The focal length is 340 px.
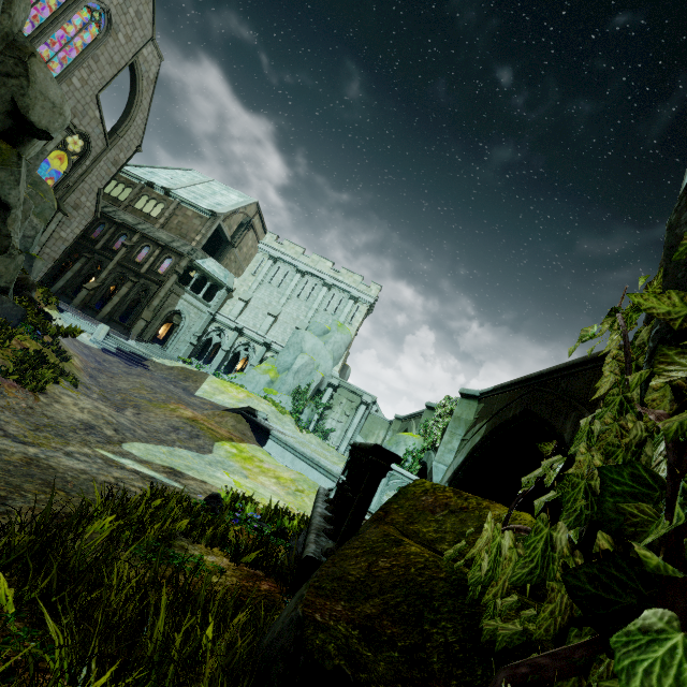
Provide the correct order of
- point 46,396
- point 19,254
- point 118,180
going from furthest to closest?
1. point 118,180
2. point 19,254
3. point 46,396

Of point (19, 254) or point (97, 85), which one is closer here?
point (19, 254)

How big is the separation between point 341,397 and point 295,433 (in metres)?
8.28

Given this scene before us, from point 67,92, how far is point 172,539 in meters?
30.5

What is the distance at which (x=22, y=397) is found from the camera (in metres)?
6.92

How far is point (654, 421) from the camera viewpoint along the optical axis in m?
1.31

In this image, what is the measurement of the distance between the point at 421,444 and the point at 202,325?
25553 millimetres

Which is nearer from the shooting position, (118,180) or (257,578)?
(257,578)

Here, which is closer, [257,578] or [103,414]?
[257,578]

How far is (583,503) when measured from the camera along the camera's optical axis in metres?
1.35

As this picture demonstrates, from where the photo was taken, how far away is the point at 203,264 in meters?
33.5

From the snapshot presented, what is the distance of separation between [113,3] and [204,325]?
2332cm

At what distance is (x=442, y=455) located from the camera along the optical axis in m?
12.9

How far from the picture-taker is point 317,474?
1190cm

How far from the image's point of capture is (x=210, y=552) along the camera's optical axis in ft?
12.8

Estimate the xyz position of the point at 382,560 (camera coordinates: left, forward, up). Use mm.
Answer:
(-231, 2025, -1282)

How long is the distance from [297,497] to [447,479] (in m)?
5.25

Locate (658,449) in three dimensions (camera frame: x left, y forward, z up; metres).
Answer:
(-1.10, 1.20, -0.37)

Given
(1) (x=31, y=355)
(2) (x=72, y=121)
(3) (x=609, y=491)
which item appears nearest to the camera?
(3) (x=609, y=491)

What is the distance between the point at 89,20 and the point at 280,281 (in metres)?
22.2

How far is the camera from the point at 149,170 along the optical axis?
37.8 meters

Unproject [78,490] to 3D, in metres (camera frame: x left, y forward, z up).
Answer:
(3.24, 4.21, -1.80)

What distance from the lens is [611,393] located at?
5.87ft
